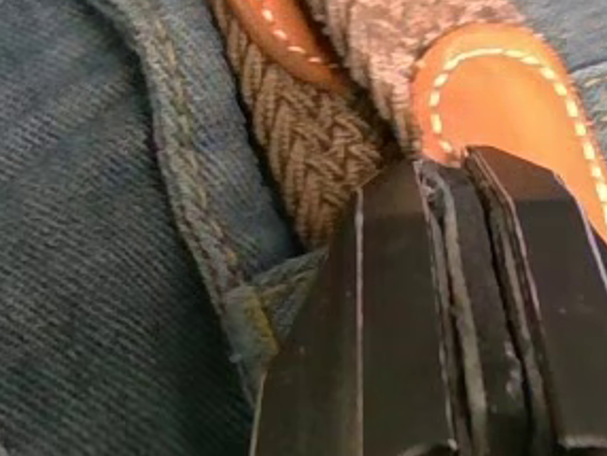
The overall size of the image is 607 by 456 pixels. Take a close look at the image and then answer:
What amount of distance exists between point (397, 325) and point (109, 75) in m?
0.08

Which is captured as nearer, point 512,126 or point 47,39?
point 512,126

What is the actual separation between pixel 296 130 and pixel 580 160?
36 millimetres

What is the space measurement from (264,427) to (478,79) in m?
0.05

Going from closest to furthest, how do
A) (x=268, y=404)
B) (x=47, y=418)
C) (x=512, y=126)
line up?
1. (x=268, y=404)
2. (x=512, y=126)
3. (x=47, y=418)

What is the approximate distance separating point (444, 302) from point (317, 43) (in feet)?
0.16

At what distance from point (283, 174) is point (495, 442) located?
56mm

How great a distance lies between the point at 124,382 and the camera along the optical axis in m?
0.12

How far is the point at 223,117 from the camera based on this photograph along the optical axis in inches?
4.63

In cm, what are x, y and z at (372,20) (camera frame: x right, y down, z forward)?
(0.8, -2.5, 9.9)

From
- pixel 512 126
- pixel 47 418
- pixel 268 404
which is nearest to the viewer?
pixel 268 404

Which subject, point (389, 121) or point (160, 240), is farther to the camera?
point (160, 240)

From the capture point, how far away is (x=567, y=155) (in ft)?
0.33

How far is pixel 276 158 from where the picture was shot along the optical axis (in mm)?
110

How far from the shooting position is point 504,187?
0.258 feet

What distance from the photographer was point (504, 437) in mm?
62

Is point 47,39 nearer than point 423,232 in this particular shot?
No

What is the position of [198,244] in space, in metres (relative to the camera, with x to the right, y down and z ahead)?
(-0.014, 0.002, 0.116)

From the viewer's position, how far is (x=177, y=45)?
118 mm

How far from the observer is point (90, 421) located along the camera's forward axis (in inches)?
4.60

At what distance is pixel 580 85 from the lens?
130 millimetres

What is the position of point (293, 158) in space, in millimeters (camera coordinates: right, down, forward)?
(-1, -9, 108)

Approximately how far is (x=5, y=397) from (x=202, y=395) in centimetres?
2.6
